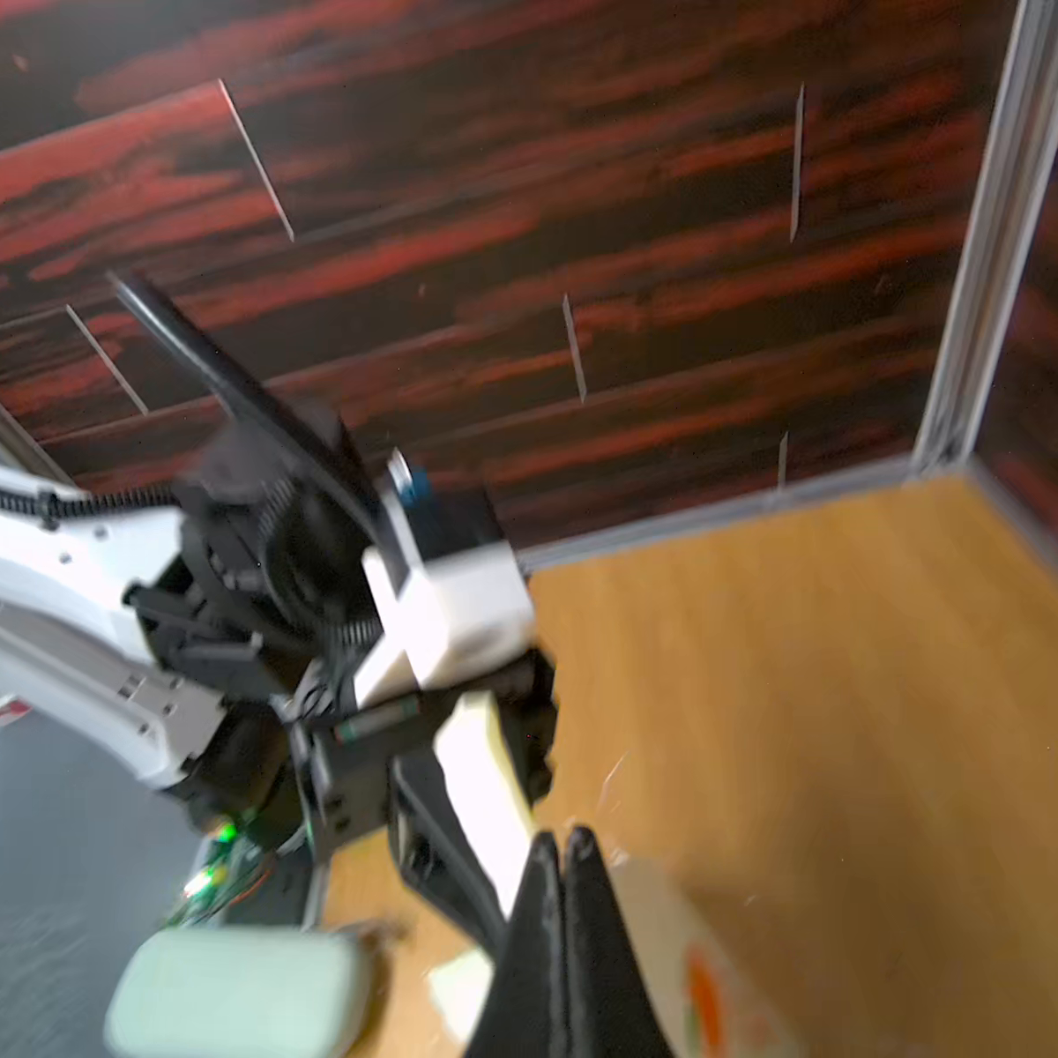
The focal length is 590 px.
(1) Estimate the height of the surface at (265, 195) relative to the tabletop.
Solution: around 41.1 cm
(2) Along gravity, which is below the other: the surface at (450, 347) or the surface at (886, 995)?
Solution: the surface at (886, 995)
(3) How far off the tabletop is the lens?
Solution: around 50.1 cm
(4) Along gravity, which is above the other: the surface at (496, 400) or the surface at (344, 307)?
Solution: the surface at (344, 307)
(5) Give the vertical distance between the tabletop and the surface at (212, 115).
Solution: around 47.1 cm
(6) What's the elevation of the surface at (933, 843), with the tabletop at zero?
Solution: around 0.0 cm
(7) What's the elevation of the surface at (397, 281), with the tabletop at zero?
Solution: around 31.9 cm
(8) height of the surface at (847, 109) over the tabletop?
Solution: around 35.7 cm
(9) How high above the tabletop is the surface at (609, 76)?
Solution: around 42.4 cm
